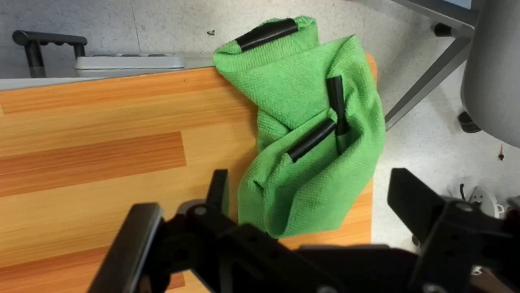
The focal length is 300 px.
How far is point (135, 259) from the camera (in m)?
0.087
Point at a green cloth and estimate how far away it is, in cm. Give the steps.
Location: (297, 195)
Endpoints: (290, 34), (320, 230)
Apparent size = sqrt((320 - 290)^2 + (230 - 34)^2) = 198 px
Physical size: about 16.3 cm
Distance = focal length * physical size / apparent size = 300 * 16.3 / 198 = 24.7 cm
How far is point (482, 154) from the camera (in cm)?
105.4
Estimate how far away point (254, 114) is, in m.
0.259
